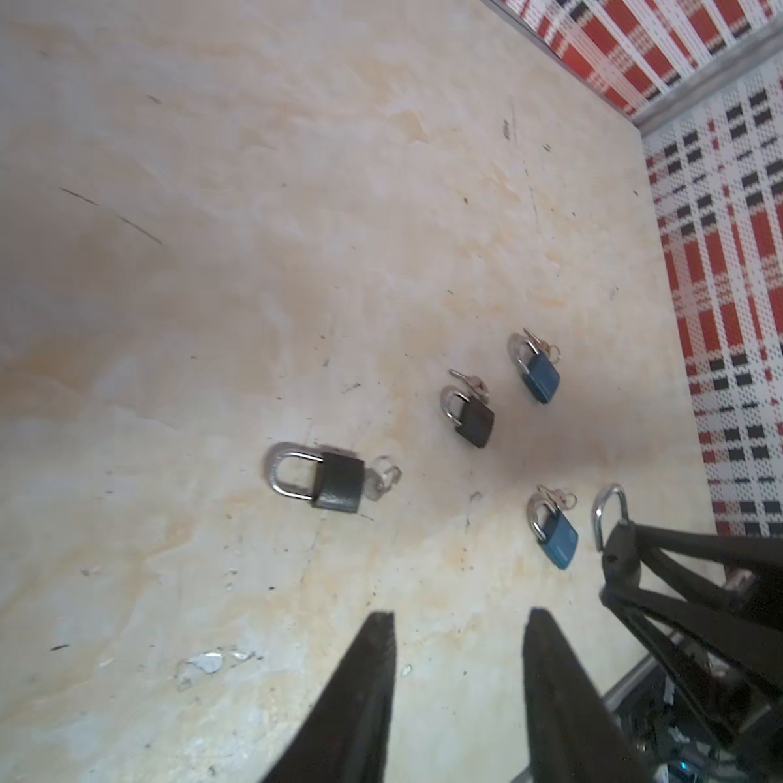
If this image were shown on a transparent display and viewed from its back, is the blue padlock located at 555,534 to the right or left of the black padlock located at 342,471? left
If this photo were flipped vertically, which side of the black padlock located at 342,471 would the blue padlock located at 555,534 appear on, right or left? right
